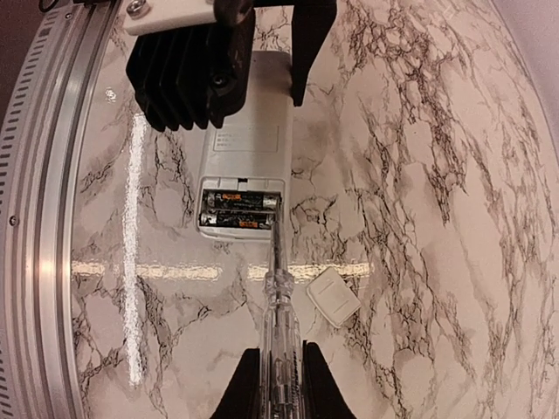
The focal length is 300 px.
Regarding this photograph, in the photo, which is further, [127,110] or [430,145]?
[430,145]

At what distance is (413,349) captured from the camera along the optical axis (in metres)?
0.26

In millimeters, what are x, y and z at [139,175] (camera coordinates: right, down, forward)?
(-124, -29, 260)

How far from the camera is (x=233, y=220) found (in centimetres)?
16.7

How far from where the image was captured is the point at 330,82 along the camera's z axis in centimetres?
30.9

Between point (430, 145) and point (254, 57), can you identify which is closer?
point (254, 57)

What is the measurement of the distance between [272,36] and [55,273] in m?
0.34

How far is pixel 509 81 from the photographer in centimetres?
37.4

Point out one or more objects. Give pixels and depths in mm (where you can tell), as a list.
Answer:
- clear-handled screwdriver (279, 324)
- small white squarish battery cover (334, 298): 261 mm

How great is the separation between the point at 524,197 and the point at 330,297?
1.080 ft

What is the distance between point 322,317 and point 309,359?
189 mm

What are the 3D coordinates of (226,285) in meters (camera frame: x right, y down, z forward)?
(-0.040, 0.067, 0.252)

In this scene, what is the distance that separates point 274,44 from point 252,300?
0.896 ft

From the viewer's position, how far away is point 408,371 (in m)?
0.26

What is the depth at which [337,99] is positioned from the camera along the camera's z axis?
30.5 cm

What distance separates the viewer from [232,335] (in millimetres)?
244

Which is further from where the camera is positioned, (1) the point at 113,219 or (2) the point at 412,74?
(2) the point at 412,74

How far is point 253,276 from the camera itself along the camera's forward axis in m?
0.26
